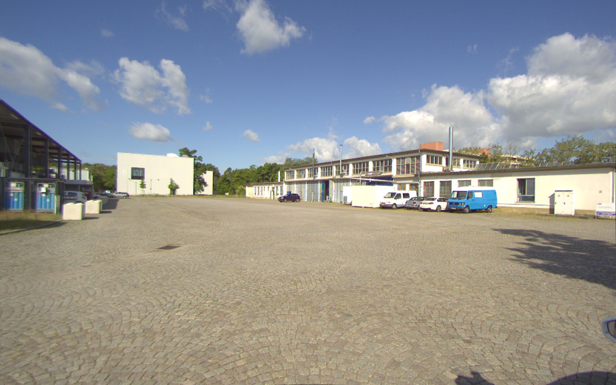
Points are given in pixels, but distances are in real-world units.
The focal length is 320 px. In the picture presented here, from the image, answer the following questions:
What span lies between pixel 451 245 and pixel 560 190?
2422cm

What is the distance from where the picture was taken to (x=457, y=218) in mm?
20985

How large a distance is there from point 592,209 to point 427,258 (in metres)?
25.6

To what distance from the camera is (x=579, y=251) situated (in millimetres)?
10124

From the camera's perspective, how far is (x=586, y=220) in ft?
70.2

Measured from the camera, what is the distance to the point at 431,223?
17.4m

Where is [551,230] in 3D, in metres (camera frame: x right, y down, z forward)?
(12.41, 1.78, 16.24)

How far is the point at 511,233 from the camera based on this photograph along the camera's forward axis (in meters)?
14.5

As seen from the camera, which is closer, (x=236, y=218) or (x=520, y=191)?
(x=236, y=218)

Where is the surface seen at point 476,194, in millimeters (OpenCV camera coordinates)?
(15737, -9, 29939)

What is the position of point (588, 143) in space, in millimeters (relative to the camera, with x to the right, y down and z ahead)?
(56920, -10046, 64527)

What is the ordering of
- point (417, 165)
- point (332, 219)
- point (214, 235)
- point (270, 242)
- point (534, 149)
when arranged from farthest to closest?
point (534, 149), point (417, 165), point (332, 219), point (214, 235), point (270, 242)

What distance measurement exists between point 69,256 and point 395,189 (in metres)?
33.0

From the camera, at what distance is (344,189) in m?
47.7

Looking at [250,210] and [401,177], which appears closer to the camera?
[250,210]

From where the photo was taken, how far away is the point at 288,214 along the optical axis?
72.6ft

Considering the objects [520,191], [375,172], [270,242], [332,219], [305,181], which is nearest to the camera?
[270,242]

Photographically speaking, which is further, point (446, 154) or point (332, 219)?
point (446, 154)

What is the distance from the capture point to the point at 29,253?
808cm

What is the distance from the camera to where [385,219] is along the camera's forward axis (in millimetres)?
19231

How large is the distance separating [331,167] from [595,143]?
56.0m

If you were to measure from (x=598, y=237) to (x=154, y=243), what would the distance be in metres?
18.1

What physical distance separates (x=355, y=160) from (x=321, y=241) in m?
43.8
